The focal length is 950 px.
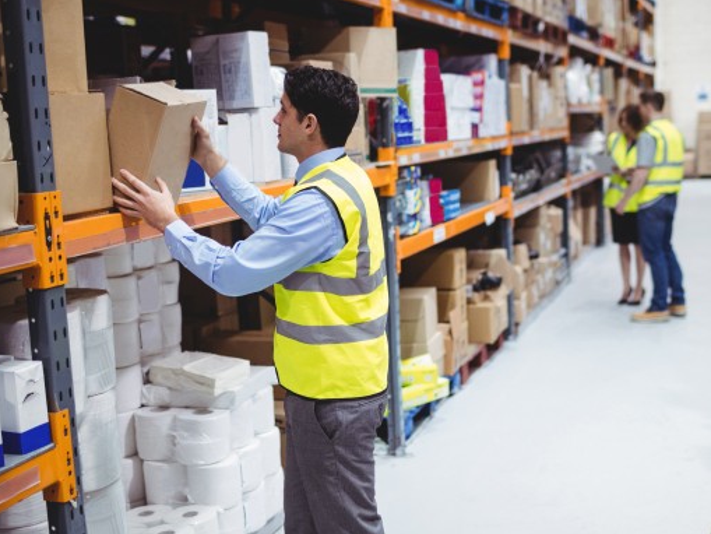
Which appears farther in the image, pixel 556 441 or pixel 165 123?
pixel 556 441

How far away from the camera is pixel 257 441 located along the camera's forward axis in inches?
144

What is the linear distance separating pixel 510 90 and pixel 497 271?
132cm

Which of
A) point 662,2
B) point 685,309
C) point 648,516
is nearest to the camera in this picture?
point 648,516

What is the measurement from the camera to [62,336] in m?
2.47

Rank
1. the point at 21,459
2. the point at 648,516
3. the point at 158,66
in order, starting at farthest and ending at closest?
the point at 158,66, the point at 648,516, the point at 21,459

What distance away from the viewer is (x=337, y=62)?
4.21 metres

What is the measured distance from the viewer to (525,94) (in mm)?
7364

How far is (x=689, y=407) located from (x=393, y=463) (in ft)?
6.06

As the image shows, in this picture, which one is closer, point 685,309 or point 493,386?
point 493,386

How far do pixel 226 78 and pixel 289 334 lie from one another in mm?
1154

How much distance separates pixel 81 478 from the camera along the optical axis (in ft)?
8.45

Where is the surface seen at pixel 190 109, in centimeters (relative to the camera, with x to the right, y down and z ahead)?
(-47, -45, 275)

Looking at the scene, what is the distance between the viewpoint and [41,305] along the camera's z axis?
2.41m

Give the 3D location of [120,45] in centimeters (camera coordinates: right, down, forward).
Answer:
(-90, -85, 376)

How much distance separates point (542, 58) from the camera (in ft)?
26.4

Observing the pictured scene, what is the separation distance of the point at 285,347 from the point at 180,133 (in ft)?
2.23

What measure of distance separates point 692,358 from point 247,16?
3.74 m

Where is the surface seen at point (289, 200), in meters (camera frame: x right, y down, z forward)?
(-0.18, -0.18, 2.59)

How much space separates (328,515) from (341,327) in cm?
53

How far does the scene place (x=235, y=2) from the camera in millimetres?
4833

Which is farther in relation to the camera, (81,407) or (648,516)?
(648,516)

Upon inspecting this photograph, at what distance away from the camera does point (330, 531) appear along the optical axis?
105 inches
